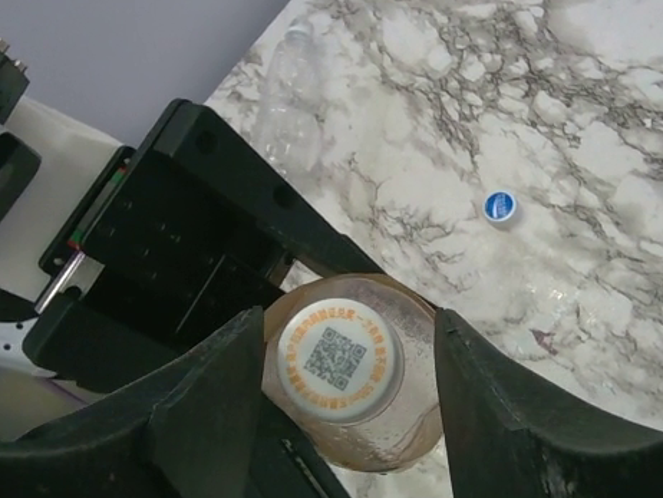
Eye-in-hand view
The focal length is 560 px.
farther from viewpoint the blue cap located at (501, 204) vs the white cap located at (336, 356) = The blue cap
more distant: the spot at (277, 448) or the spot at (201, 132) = The spot at (277, 448)
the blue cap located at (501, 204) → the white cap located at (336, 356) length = 374 mm
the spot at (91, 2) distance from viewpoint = 637 mm
